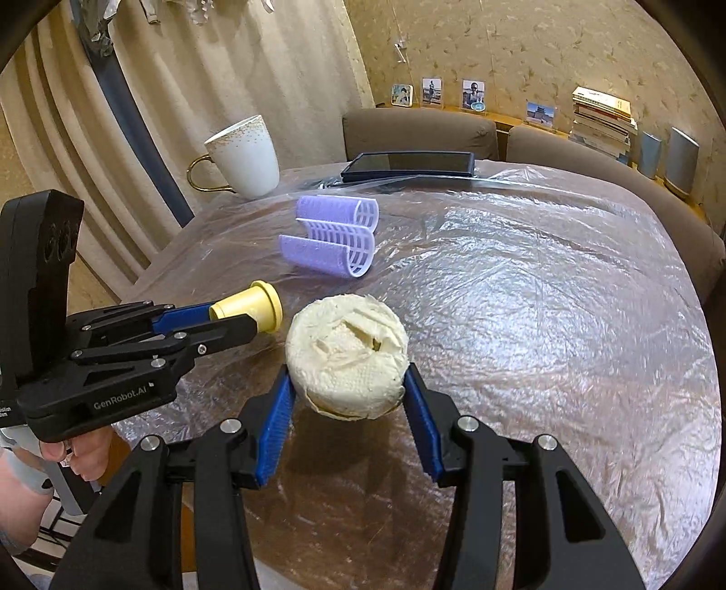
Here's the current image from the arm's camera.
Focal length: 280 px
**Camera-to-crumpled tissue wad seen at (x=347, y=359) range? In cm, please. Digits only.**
10.3

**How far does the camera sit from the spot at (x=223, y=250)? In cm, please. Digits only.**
29.4

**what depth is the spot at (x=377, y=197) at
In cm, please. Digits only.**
27.9

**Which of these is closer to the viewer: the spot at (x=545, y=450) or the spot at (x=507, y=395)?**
spot at (x=545, y=450)

